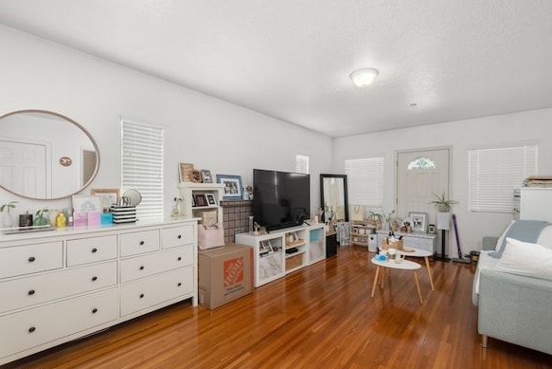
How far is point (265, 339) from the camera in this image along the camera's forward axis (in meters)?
2.30

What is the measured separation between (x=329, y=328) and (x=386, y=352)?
21.4 inches

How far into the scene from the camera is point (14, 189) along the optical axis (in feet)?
7.19

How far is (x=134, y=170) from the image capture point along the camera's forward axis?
9.53 feet

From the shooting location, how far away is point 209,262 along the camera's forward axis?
292 cm

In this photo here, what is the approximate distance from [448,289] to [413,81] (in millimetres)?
2718

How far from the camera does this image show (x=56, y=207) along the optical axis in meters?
2.39

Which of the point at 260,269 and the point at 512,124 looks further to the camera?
the point at 512,124

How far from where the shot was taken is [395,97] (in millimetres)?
3559

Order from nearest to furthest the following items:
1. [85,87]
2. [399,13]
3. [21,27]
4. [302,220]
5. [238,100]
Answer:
1. [399,13]
2. [21,27]
3. [85,87]
4. [238,100]
5. [302,220]

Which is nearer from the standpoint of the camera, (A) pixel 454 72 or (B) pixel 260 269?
(A) pixel 454 72

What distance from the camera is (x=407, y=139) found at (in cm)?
536

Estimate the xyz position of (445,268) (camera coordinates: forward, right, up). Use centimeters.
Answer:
(422, 284, -141)

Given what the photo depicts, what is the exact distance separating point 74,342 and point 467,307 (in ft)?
12.8

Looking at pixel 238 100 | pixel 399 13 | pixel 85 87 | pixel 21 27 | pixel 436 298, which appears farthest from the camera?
pixel 238 100

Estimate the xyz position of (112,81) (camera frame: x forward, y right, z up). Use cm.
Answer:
(272, -170, 108)

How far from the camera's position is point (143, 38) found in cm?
225

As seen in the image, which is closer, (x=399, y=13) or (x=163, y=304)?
(x=399, y=13)

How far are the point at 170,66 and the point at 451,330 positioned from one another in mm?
3838

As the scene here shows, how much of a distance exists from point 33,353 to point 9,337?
223mm

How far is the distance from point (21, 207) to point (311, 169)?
179 inches

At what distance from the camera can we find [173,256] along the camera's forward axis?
2769mm

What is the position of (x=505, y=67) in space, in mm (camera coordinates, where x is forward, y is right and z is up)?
(2637, 2440, 1240)
